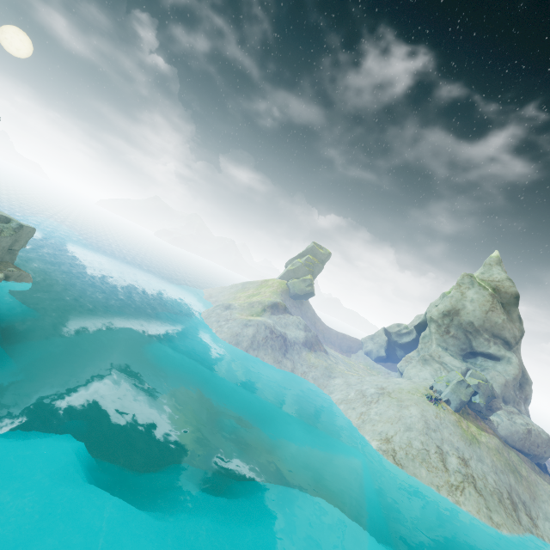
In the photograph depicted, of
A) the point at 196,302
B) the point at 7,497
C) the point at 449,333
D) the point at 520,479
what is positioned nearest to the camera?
the point at 7,497

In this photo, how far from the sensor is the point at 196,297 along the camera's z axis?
67.9m

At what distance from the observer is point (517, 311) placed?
149 ft

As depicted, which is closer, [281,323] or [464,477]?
[464,477]

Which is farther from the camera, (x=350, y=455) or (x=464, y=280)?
(x=464, y=280)

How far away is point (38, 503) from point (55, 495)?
24.4 inches

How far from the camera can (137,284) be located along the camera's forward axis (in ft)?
232

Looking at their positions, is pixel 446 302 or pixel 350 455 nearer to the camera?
pixel 350 455

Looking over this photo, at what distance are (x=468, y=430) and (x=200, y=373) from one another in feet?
109

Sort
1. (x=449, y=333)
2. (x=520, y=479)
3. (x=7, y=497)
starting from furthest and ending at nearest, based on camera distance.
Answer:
(x=449, y=333) > (x=520, y=479) > (x=7, y=497)

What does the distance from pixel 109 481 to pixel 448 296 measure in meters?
51.9

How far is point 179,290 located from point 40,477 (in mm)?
64615

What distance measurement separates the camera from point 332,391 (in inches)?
1567

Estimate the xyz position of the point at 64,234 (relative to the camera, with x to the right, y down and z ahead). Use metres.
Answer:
(-60.65, -11.78, 79.38)

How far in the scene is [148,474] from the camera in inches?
722

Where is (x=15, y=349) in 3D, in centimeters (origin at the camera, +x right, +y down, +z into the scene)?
(-2738, 783, 2897)

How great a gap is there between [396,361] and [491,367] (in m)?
22.1

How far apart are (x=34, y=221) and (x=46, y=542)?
95.7 metres

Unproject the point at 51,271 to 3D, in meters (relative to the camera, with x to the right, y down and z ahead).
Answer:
(-48.39, -0.84, 59.44)

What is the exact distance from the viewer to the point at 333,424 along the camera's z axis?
33.7 meters

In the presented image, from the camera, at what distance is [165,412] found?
30.0 metres

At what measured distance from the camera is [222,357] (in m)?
38.8

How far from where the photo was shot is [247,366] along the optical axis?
38.9m
